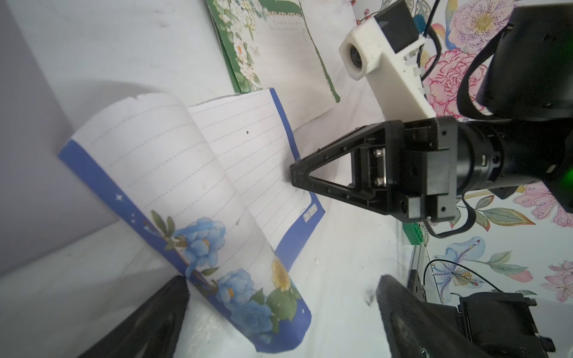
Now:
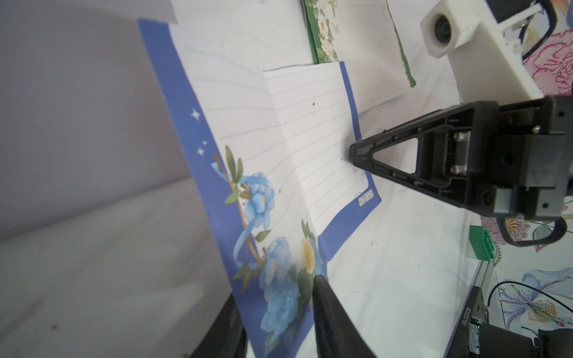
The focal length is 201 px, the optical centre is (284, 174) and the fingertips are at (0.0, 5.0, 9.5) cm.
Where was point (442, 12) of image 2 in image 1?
[351, 42]
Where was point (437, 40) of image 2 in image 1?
[353, 64]
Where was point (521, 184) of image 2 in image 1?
[425, 193]
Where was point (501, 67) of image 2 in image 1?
[403, 90]
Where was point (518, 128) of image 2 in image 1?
[419, 143]
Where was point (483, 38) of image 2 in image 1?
[387, 66]
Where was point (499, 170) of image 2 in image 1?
[410, 181]
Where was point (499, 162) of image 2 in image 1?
[409, 174]
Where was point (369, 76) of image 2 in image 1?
[297, 95]
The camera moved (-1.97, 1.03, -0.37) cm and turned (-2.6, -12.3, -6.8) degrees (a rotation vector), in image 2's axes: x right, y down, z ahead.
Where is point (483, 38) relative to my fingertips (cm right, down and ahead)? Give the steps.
Match in image 1: (387, 66)
Lens distortion: small, but non-square pixels can throw off triangulation
Depth ~ 12.2 cm
Right of the camera ~ 12.2 cm
Down from the camera ~ -7.7 cm
Offset = (right, down, depth) - fingertips = (12.2, -7.7, 12.2) - (0.0, 5.0, 9.5) = (12.2, -12.7, 2.7) cm
Between the fingers? no
